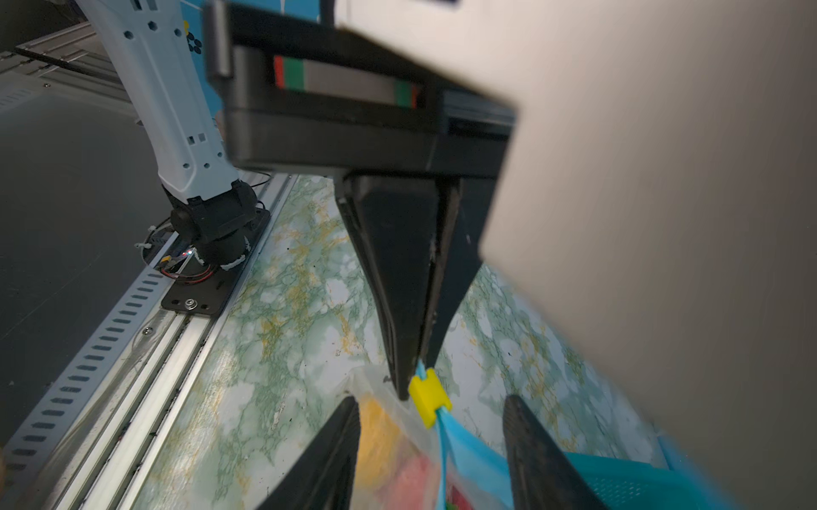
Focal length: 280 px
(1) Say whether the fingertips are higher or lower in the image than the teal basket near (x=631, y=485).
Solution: Higher.
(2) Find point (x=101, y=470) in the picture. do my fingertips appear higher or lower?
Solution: Higher.
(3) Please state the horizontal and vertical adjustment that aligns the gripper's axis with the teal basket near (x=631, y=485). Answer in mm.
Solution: Right 260 millimeters, then down 326 millimeters.
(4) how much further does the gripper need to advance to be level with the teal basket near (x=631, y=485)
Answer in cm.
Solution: About 13.9 centimeters.
